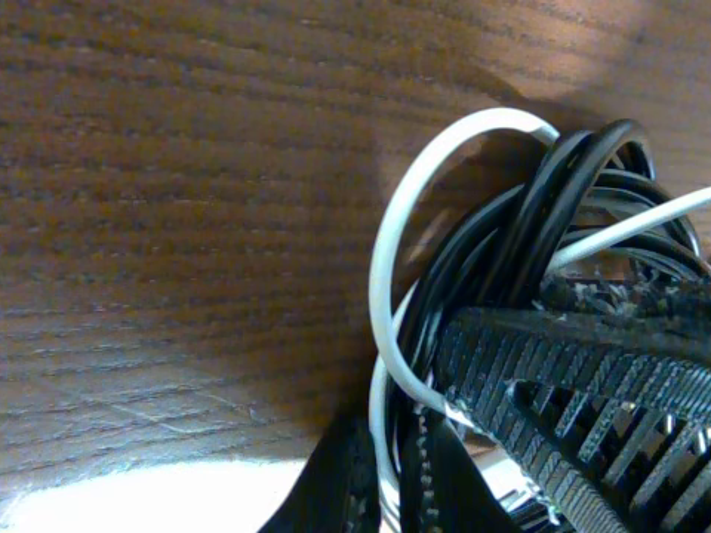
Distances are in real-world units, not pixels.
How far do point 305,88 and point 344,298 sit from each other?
0.115 ft

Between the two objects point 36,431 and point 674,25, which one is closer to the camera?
point 36,431

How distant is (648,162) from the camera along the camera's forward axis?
10.0 cm

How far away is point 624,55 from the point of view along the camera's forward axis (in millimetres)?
91

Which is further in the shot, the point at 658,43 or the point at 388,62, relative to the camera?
the point at 658,43

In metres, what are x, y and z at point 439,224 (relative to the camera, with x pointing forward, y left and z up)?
(0.087, -0.015, 0.008)

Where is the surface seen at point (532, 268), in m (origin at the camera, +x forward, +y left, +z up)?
(0.080, -0.030, 0.000)

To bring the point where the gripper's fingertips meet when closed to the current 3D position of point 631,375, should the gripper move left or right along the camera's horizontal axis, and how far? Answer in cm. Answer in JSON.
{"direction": "right", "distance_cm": 2.8}

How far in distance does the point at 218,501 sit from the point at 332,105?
0.07 metres

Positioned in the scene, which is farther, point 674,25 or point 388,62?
point 674,25

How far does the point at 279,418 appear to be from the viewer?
8.9 centimetres

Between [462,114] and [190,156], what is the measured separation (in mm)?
44

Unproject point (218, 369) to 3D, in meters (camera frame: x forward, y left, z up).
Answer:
(0.079, 0.022, -0.017)

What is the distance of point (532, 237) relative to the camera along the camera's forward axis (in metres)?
0.08

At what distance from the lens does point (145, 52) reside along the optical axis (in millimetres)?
58

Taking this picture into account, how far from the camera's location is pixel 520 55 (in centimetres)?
8.0

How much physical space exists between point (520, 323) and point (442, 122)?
0.115ft

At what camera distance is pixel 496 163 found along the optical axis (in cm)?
8.7

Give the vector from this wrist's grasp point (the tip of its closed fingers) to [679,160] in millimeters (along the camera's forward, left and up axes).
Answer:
(18, -74, 60)

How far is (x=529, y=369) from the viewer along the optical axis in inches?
2.70

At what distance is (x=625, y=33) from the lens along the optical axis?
8.9 centimetres

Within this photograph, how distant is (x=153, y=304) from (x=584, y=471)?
0.07 m

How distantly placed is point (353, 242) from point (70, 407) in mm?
48

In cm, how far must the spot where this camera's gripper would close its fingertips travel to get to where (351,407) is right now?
0.9

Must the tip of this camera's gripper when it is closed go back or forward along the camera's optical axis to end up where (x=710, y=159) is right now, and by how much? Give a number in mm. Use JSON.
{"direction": "forward", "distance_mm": 24}
